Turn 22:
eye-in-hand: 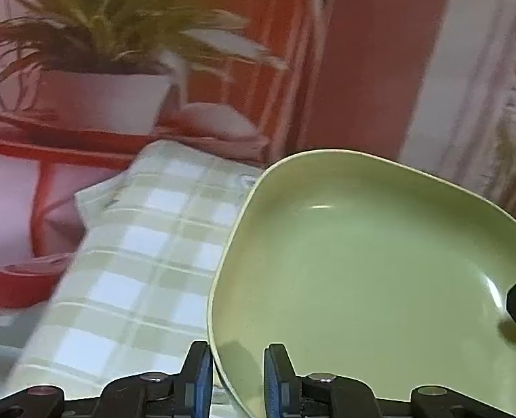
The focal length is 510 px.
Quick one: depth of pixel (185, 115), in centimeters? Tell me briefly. 55.6 centimetres, roughly.
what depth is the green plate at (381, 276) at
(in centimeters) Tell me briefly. Roughly 20.5 centimetres.
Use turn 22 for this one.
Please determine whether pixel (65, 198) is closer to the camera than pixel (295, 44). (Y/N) N
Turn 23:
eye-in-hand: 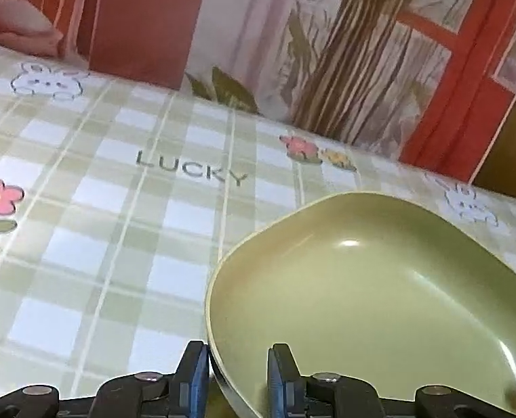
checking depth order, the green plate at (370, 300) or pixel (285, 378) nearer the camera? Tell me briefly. Pixel (285, 378), it seems.
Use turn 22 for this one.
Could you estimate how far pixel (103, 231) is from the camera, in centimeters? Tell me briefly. It's 43.6 centimetres away.
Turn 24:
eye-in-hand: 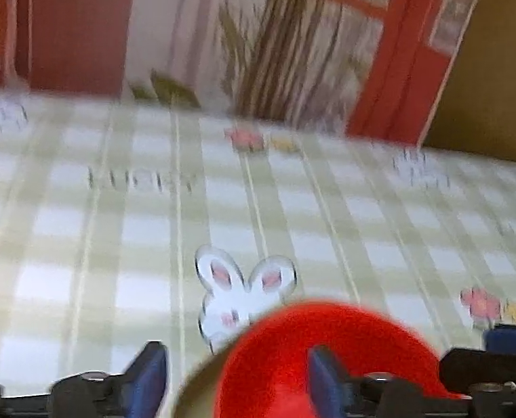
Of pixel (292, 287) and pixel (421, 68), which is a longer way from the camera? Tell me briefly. pixel (421, 68)
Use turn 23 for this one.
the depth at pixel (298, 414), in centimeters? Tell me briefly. 10.0 centimetres or so.
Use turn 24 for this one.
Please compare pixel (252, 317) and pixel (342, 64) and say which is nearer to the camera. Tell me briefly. I'd say pixel (252, 317).
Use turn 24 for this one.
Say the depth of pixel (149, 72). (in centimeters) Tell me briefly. Approximately 57.3 centimetres.
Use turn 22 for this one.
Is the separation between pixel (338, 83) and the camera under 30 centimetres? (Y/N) N
